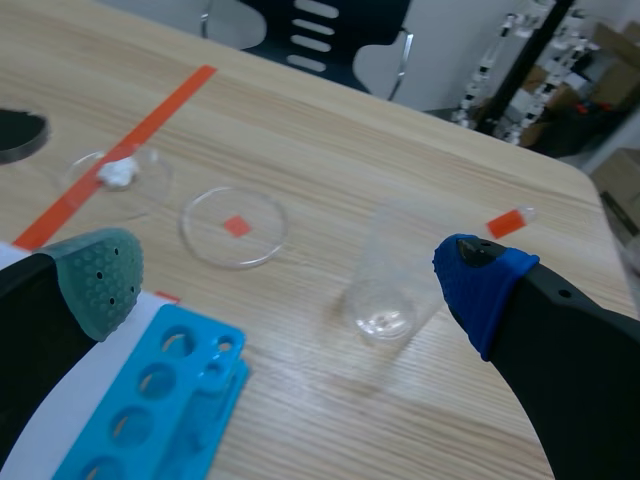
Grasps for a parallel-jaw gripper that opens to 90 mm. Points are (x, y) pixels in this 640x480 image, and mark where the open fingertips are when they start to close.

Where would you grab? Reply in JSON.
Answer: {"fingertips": [[467, 230], [516, 253]]}

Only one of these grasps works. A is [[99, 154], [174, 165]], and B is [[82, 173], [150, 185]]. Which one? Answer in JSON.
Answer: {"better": "B", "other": "slips"}

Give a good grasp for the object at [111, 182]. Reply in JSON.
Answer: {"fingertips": [[84, 179], [152, 170]]}

